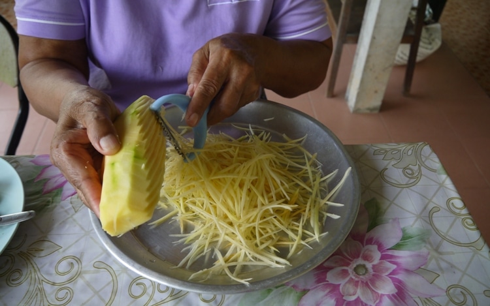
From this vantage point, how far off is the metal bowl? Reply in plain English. The range from the camera to the metal bowl is 72.3 cm.
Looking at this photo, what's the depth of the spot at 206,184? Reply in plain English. The distance from the camera to the spot at 206,184 is 78.0 cm.
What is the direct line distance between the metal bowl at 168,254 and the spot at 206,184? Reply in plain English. From the metal bowl at 168,254 to the spot at 206,184 it is 12.4 cm.
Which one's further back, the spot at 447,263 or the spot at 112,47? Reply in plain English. Given the spot at 447,263 and the spot at 112,47, the farther one from the lens is the spot at 112,47.
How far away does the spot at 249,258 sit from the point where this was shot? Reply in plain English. From the lens, the spot at 249,258 is about 71.3 cm away.
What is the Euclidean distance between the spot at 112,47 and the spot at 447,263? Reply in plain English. The spot at 112,47 and the spot at 447,263 are 67.5 cm apart.
